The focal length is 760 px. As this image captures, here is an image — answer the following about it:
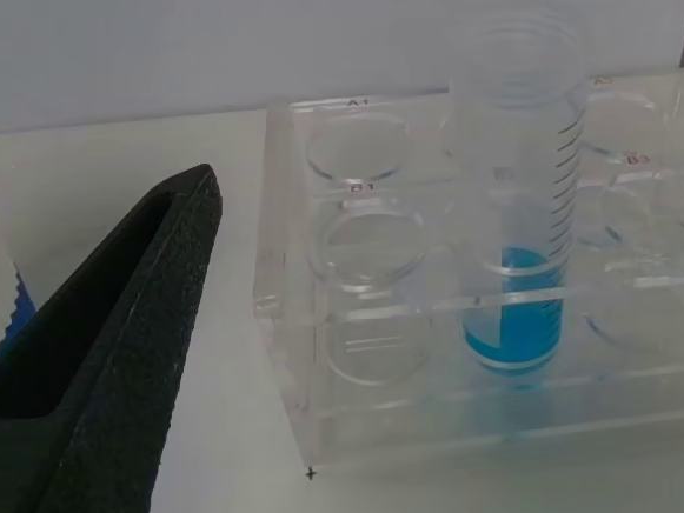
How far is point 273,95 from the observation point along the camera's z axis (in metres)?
0.34

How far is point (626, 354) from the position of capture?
0.24 metres

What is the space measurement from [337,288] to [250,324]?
0.268ft

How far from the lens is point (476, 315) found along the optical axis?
201 mm

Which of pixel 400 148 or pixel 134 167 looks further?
pixel 134 167

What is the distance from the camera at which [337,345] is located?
0.24 meters

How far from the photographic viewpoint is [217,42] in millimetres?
322

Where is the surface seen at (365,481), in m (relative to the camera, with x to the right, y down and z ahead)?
(0.008, 0.069, 0.238)

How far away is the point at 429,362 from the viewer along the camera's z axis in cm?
23.8

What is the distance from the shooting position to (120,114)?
0.35 m

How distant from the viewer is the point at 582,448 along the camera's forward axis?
232mm

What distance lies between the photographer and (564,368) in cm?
24.0

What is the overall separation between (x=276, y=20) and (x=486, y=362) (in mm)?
176

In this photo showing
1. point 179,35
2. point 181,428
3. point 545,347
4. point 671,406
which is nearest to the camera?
point 545,347

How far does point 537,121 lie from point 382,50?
0.19 meters

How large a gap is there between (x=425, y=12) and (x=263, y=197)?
10.2cm

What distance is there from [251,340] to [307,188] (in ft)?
0.30

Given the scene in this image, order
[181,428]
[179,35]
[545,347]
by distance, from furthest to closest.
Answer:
1. [179,35]
2. [181,428]
3. [545,347]

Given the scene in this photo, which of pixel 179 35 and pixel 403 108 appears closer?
pixel 403 108

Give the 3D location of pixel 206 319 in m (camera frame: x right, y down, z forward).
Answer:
(-0.048, 0.023, 0.291)

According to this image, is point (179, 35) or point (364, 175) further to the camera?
point (179, 35)

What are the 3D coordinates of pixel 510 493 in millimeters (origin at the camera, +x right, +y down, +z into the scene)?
(51, 71, 228)

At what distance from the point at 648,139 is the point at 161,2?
0.644 feet
